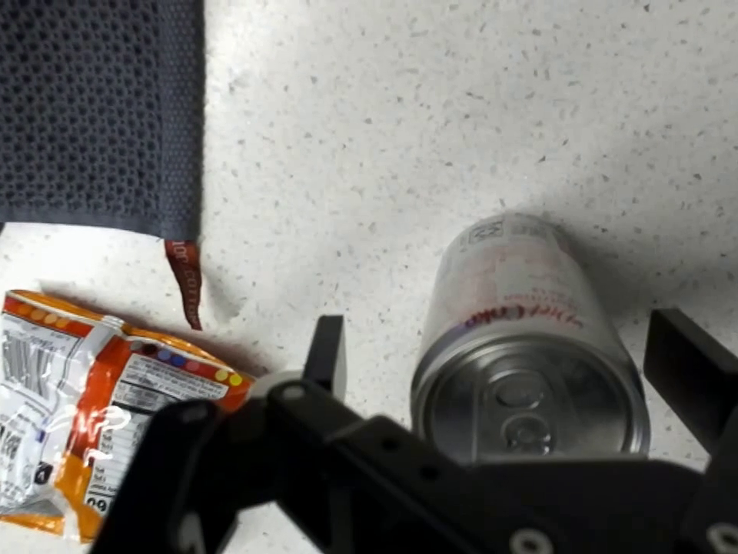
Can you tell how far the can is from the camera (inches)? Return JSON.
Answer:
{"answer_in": 4.8}
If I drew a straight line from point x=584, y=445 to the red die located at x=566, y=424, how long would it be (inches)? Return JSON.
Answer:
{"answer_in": null}
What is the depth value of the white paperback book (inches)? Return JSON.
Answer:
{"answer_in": null}
